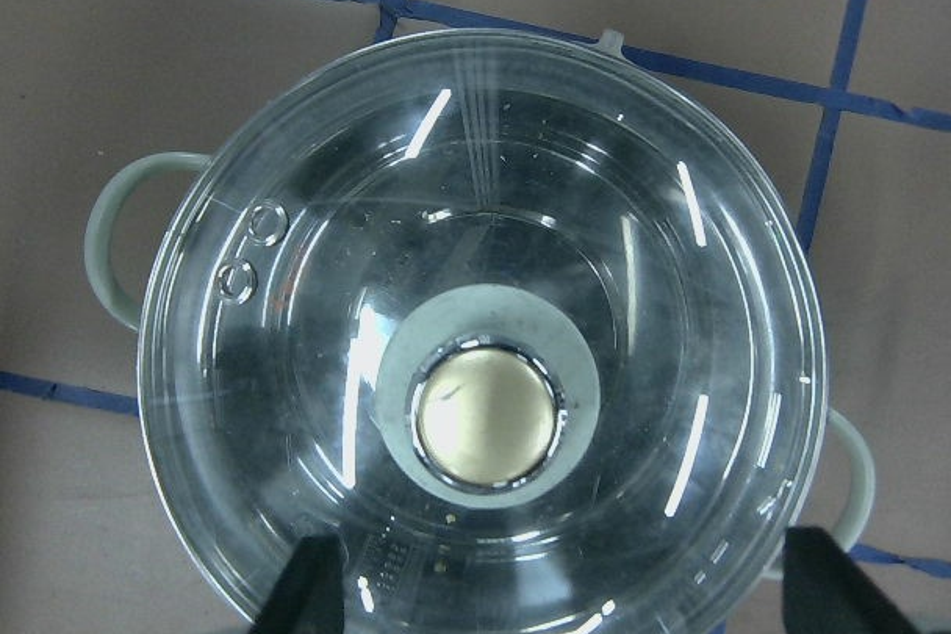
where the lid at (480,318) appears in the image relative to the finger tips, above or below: above
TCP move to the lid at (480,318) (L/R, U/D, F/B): 1.9 centimetres to the left / 4.3 centimetres up / 6.1 centimetres forward
